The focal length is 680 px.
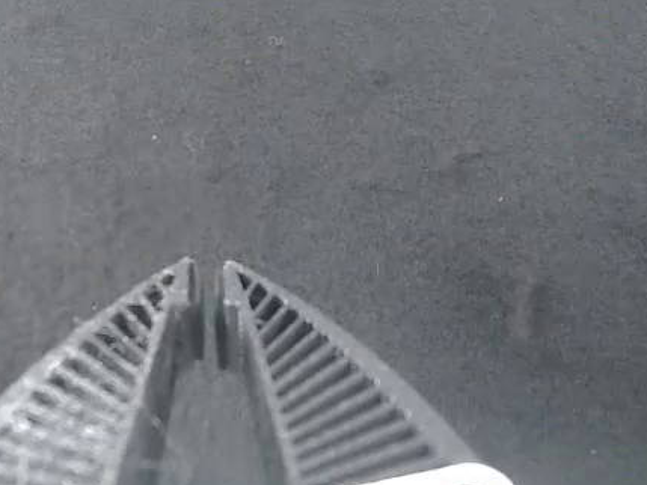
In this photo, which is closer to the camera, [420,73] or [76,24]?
[420,73]

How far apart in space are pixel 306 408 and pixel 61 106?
7.73 inches

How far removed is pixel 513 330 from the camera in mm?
211

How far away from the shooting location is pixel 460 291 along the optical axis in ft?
0.710

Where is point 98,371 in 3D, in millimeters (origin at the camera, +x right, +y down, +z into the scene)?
(-34, 20, 104)

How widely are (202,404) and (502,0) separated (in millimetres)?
183

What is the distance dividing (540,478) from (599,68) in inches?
5.51

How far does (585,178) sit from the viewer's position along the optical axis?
230mm

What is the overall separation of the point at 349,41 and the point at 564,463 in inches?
6.25

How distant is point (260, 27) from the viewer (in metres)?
0.264

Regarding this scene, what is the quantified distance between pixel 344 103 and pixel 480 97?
47 mm

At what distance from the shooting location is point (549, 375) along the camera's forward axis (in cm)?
20.5

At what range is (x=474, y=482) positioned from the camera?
0.085m

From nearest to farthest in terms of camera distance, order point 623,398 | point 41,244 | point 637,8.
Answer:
point 623,398 → point 41,244 → point 637,8

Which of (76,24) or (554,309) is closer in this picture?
(554,309)

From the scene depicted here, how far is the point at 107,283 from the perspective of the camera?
0.734 feet

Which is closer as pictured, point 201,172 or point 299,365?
point 299,365

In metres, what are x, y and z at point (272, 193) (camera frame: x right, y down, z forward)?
(-0.018, -0.017, 0.234)

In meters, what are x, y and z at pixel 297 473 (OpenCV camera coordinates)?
(-0.004, 0.030, 0.093)

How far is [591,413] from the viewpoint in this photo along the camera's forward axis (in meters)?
0.200

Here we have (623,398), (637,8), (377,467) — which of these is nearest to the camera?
(377,467)

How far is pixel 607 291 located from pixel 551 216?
2.8 centimetres

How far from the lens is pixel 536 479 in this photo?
19.4 centimetres
